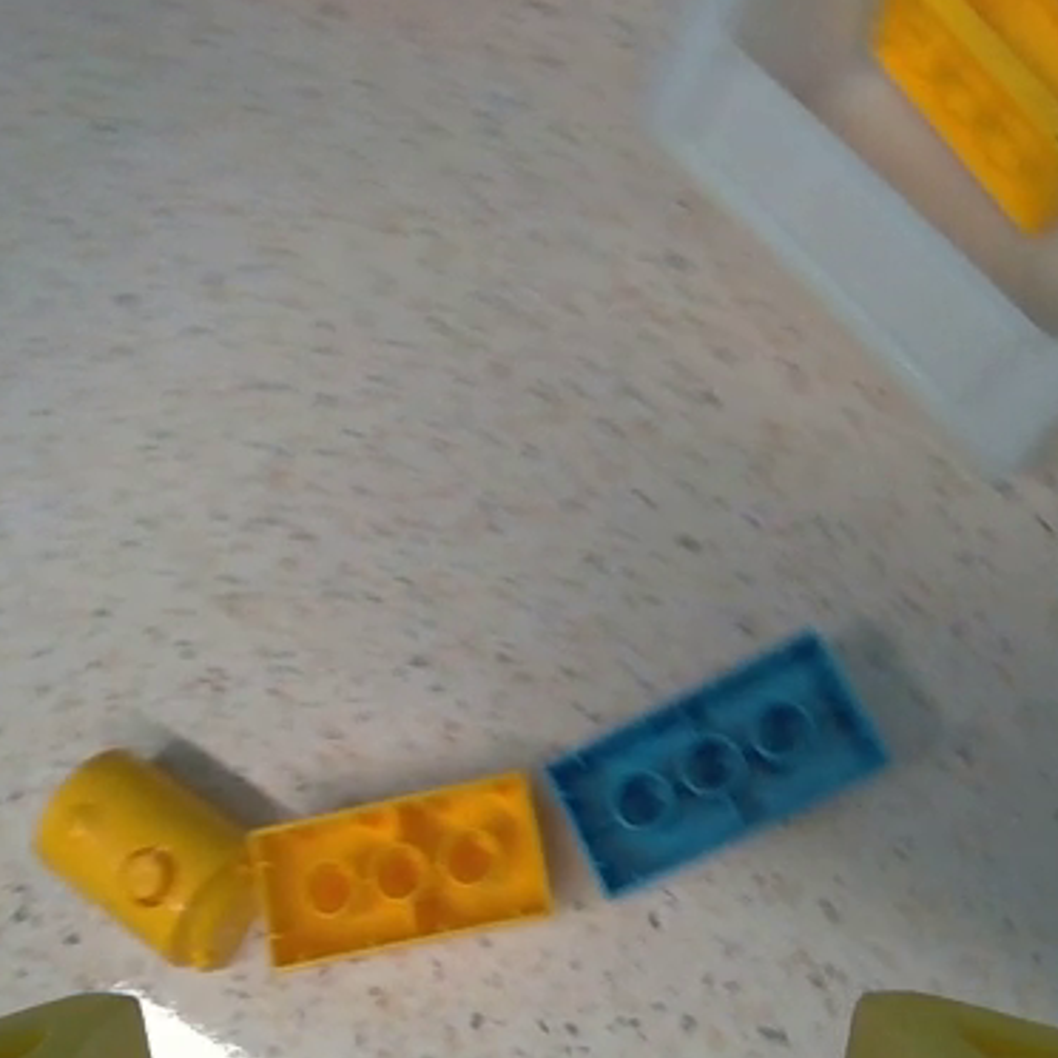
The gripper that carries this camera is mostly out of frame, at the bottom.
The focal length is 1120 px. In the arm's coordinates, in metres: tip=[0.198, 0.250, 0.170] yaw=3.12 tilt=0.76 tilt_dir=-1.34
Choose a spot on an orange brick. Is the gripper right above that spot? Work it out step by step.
Orange brick: pixel (405, 866)
Going straight down, the gripper lands at: (661, 984)
Offset right in the image ≈ -0.053 m
Offset up in the image ≈ 0.025 m
Image right, in the arm's axes = (cos(yaw), sin(yaw)) = (cos(3.12), sin(3.12)) = (-1.000, 0.022)
Image up, in the arm's axes = (-sin(yaw), cos(yaw)) = (-0.022, -1.000)
Move = offset right × image right + offset up × image up = -0.053 × (-1.000, 0.022) + 0.025 × (-0.022, -1.000) = (0.052, -0.026) m
Goal = tip + move = (0.198, 0.250) + (0.052, -0.026) = (0.250, 0.224) m
Length of the move = √(0.052² + (-0.026)²) = 0.058 m
Lined up (within 0.02 m)? 0.058 ≥ 0.02, so no
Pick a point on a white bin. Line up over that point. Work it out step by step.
White bin: pixel (874, 285)
Going straight down, the gripper lands at: (661, 984)
Offset right in the image ≈ 0.054 m
Offset up in the image ≈ 0.139 m
Image right, in the arm's axes = (cos(yaw), sin(yaw)) = (cos(3.12), sin(3.12)) = (-1.000, 0.022)
Image up, in the arm's axes = (-sin(yaw), cos(yaw)) = (-0.022, -1.000)
Move = offset right × image right + offset up × image up = 0.054 × (-1.000, 0.022) + 0.139 × (-0.022, -1.000) = (-0.057, -0.138) m
Goal = tip + move = (0.198, 0.250) + (-0.057, -0.138) = (0.141, 0.112) m
Length of the move = √((-0.057)² + (-0.138)²) = 0.149 m
Lined up before moving (within 0.02 m)? 0.149 ≥ 0.02, so no
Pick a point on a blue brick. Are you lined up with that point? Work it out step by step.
Blue brick: pixel (718, 757)
Going straight down, the gripper lands at: (661, 984)
Offset right in the image ≈ 0.015 m
Offset up in the image ≈ 0.046 m
Image right, in the arm's axes = (cos(yaw), sin(yaw)) = (cos(3.12), sin(3.12)) = (-1.000, 0.022)
Image up, in the arm's axes = (-sin(yaw), cos(yaw)) = (-0.022, -1.000)
Move = offset right × image right + offset up × image up = 0.015 × (-1.000, 0.022) + 0.046 × (-0.022, -1.000) = (-0.016, -0.046) m
Goal = tip + move = (0.198, 0.250) + (-0.016, -0.046) = (0.182, 0.204) m
Length of the move = √((-0.016)² + (-0.046)²) = 0.049 m
Lined up (within 0.02 m)? 0.049 ≥ 0.02, so no
